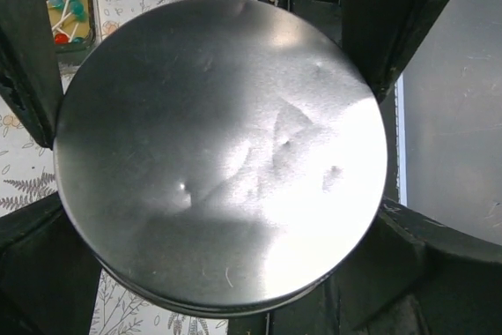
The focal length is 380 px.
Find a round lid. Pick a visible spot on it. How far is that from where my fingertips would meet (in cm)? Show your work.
Where the fingertips would meet: at (220, 175), depth ≈ 14.9 cm
Round lid: at (220, 143), depth ≈ 9.0 cm
Forward = object depth - fingertip depth = 9.0 - 14.9 = -5.9 cm
Right of the fingertips ≈ 0.1 cm
Down from the fingertips ≈ -1.5 cm
Total distance = √(forward² + right² + down²) = √((-5.9)² + 0.1² + (-1.5)²) = 6.1 cm
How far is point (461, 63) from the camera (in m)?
0.431
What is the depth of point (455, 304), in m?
0.063
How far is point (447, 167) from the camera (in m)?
0.392
